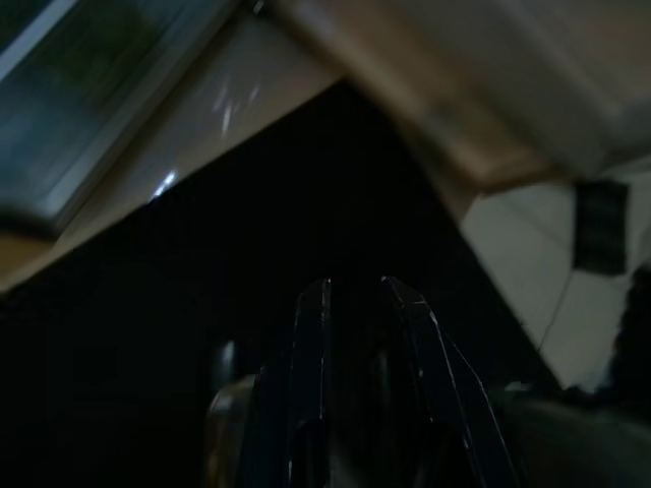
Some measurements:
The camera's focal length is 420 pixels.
1. From where this photo was taken, how far away is the surface at (534, 34)?
approx. 485 millimeters
2. What is the Euclidean distance between the surface at (455, 363) and the surface at (243, 34)?
approx. 862 millimeters
3. Depth to the surface at (561, 345), please.
approx. 903 millimeters
4. Can you tell how far the surface at (588, 287) is from the camera?
approx. 945 millimeters
5. Compute the norm of the vector from the surface at (588, 287) to the surface at (570, 229).
approx. 141 millimeters
6. What depth does the camera see the surface at (243, 34) at?
approx. 801 millimeters
